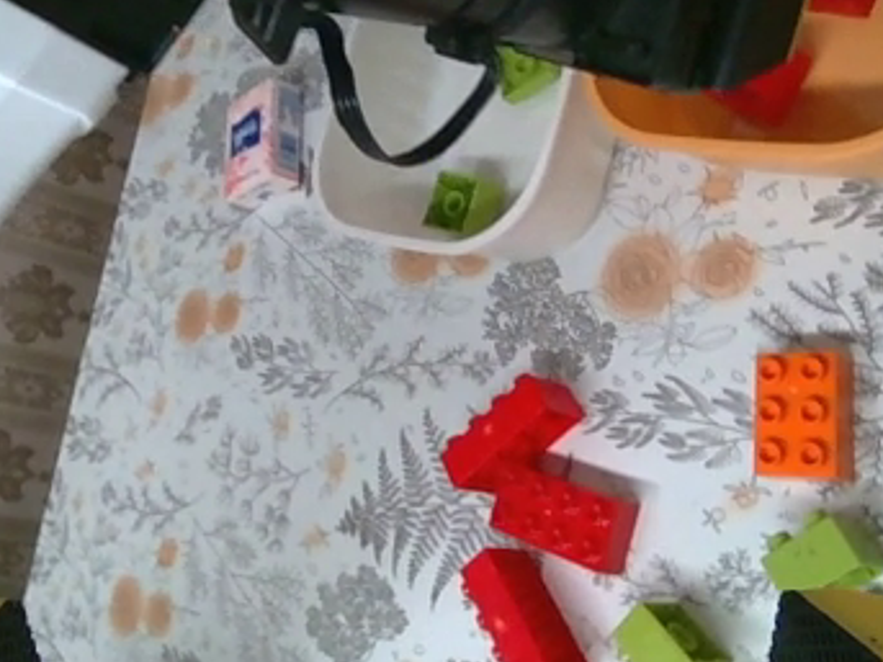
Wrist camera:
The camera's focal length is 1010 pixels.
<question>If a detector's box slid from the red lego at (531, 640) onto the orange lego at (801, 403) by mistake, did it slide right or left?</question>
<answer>Right.</answer>
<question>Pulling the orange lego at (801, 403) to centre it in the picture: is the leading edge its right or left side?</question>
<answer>Left.</answer>
